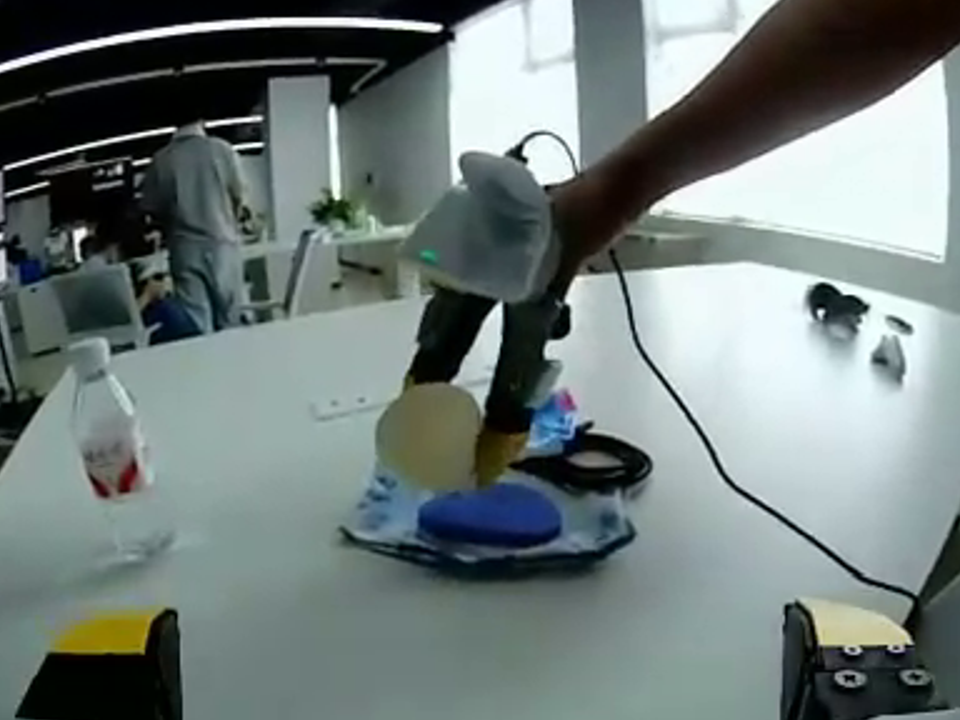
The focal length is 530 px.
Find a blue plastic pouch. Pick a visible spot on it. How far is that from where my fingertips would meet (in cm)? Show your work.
Where the fingertips would meet: at (455, 592), depth ≈ 12.4 cm
Blue plastic pouch: at (491, 521), depth ≈ 38.9 cm
Forward = object depth - fingertip depth = 38.9 - 12.4 = 26.5 cm
Right of the fingertips ≈ 2.2 cm
Down from the fingertips ≈ 4.9 cm
Total distance = √(forward² + right² + down²) = √(26.5² + 2.2² + 4.9²) = 27.0 cm
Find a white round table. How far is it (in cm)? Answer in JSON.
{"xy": [366, 701], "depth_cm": 24.9}
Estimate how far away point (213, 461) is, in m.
0.52
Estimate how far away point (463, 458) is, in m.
0.33
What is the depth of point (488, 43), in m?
3.82
